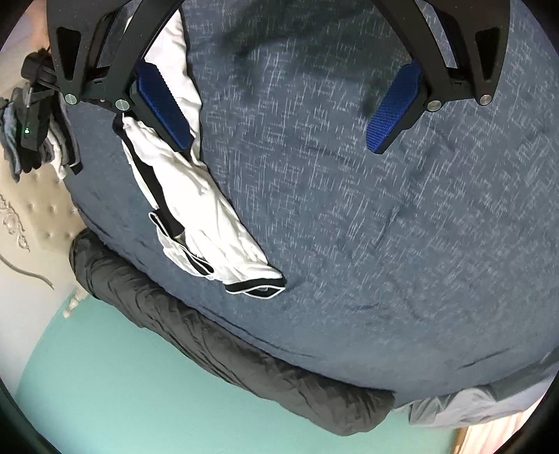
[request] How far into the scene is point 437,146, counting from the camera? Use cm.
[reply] 12.5 centimetres.
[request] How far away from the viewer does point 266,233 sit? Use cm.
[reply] About 27.0 centimetres from the camera.
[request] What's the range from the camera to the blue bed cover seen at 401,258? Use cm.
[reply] 19.9 centimetres, roughly.
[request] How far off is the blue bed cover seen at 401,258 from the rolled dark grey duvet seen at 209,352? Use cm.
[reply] Straight line: 78.4 centimetres.
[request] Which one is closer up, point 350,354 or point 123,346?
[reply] It's point 350,354.
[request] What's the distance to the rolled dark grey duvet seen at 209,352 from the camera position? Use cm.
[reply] It's 66.8 centimetres away.
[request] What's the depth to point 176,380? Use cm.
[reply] Estimated at 70.9 centimetres.
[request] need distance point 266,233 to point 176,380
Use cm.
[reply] Estimated: 101.6 centimetres.
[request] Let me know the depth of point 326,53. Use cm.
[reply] That's 12.5 centimetres.
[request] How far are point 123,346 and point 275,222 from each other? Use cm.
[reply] Just about 116.4 centimetres.
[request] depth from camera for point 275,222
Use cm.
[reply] Somewhere near 25.1 centimetres.
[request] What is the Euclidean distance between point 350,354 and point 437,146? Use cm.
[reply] Just about 49.5 centimetres.
